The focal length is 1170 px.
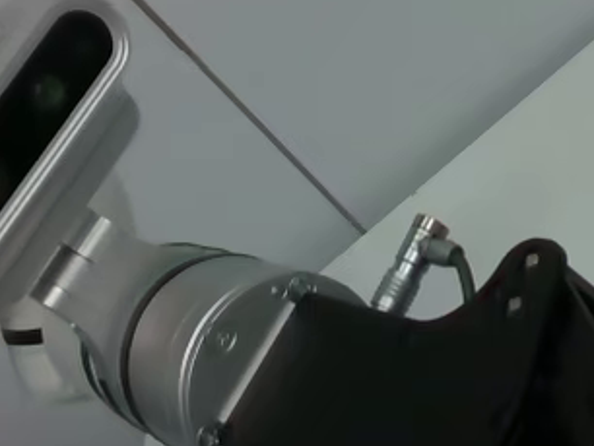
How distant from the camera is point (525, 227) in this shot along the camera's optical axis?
0.651 meters

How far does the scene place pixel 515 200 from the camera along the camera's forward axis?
0.674 meters

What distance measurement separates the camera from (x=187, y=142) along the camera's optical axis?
29.09 inches

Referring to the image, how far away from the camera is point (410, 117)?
0.761 meters

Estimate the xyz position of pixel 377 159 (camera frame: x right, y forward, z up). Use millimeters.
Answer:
(53, 771, 41)

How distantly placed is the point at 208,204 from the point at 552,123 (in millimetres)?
225

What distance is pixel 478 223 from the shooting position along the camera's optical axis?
2.243 feet

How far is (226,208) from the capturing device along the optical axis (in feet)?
2.511

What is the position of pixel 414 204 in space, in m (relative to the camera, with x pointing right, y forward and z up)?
(0.074, 0.744, 0.011)

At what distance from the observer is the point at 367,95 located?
748mm

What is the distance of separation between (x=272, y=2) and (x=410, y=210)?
0.156 m

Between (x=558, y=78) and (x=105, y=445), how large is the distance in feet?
1.287

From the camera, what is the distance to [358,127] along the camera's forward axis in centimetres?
75.7

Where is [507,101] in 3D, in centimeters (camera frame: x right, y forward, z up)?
(13.9, 76.9, 8.1)

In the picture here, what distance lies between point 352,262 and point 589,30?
0.717 feet

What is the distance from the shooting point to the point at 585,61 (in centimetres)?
72.4
